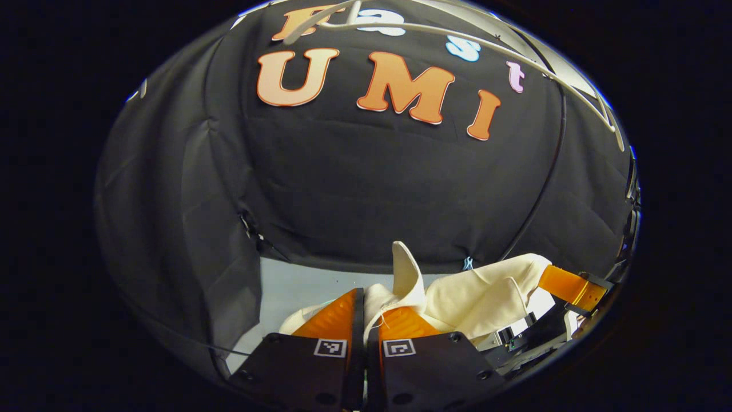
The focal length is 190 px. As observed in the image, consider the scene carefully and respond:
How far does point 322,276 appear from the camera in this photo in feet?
3.818

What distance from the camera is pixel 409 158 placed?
29.51 inches

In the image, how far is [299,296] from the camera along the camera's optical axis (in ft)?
3.230

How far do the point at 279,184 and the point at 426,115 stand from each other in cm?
76.6

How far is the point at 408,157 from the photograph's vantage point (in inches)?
29.43

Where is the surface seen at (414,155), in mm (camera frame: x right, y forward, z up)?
(204, 743, 258)

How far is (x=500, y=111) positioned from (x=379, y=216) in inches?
36.68

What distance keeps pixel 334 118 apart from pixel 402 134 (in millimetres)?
284

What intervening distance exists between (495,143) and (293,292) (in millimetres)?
1558

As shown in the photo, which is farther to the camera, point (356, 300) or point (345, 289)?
point (345, 289)

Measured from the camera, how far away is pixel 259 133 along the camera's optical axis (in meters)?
0.654

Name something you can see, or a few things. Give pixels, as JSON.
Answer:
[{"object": "white hanger", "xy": [514, 56]}, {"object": "cream garment", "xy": [474, 297]}]

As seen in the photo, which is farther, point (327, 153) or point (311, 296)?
point (311, 296)

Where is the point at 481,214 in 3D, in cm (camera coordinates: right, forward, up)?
(73.6, 101.0, -4.6)

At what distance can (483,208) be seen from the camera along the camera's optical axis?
0.985 metres

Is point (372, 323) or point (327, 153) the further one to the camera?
point (327, 153)

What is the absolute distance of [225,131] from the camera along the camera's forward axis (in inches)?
23.44

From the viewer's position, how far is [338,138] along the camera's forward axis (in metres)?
0.687
